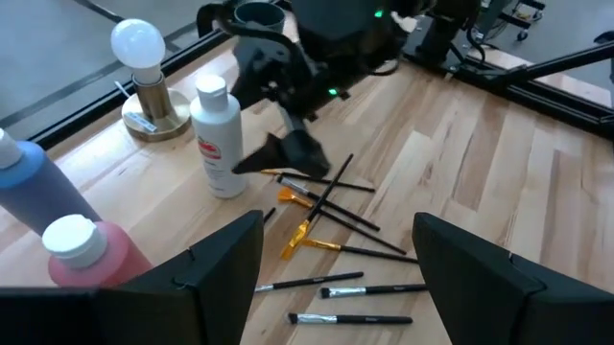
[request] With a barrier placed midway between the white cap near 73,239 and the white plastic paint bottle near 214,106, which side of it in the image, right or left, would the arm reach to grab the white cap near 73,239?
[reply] left
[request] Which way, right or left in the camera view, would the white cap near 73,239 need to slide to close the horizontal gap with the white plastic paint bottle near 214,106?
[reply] right
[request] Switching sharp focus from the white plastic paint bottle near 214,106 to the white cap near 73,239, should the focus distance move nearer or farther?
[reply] nearer
